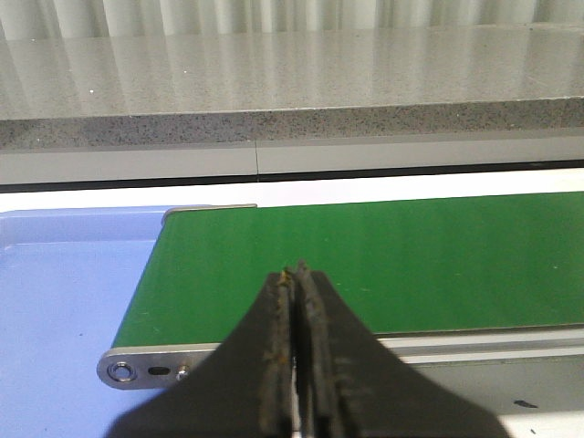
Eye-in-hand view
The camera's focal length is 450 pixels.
From the viewpoint of this photo, the spot at pixel x=315, y=195 is 52.8 cm away.
The camera sees the spot at pixel x=325, y=265 at a depth of 30.5 cm.
The depth of the spot at pixel x=431, y=218 exceeds that of the spot at pixel x=127, y=323 by 8.7 cm.
Between the spot at pixel x=359, y=95 and the spot at pixel x=430, y=322, the more distant from the lens is the spot at pixel x=359, y=95.
The distance between the lens and the spot at pixel x=363, y=24 is 105.2 cm.
The spot at pixel x=430, y=322 and the spot at pixel x=325, y=265 sit about 7.9 cm from each other.
